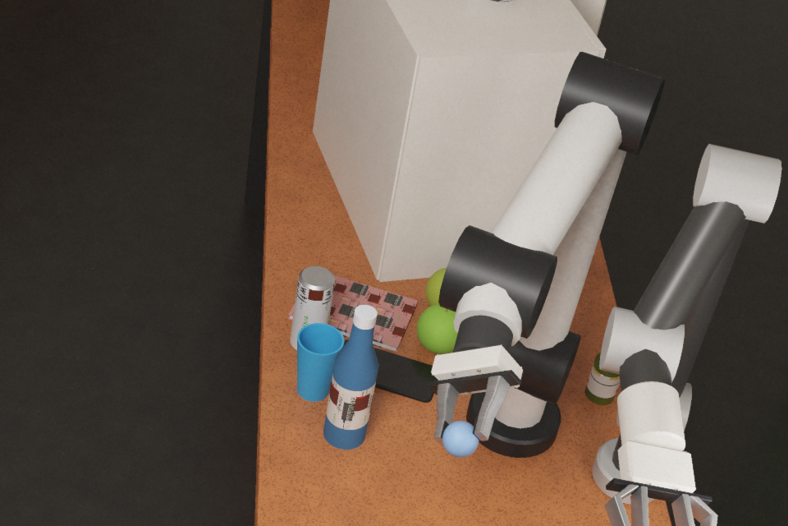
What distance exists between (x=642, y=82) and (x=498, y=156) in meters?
0.450

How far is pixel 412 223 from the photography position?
2247 millimetres

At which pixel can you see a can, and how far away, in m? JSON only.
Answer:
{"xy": [312, 299], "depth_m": 2.082}

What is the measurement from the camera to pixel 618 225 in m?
3.645

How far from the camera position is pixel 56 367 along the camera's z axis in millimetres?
2981

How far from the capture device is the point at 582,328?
229.3cm

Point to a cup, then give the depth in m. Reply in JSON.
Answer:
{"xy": [317, 359], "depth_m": 2.017}

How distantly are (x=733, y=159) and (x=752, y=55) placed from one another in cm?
287.0

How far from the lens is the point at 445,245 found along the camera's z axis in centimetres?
229.8

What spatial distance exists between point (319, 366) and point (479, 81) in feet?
1.554

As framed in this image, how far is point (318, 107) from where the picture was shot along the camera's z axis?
255.6cm

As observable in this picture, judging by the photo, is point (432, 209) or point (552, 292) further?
point (432, 209)

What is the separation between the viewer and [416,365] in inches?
85.04

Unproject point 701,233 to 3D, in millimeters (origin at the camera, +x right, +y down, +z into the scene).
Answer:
(359, -35, 1692)

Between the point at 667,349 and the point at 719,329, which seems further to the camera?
the point at 719,329

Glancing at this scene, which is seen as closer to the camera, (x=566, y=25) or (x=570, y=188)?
(x=570, y=188)

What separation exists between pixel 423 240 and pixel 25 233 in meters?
1.346

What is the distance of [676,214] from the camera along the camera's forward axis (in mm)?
3720

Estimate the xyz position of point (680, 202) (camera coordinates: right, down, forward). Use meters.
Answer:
(0.744, -0.157, 3.762)
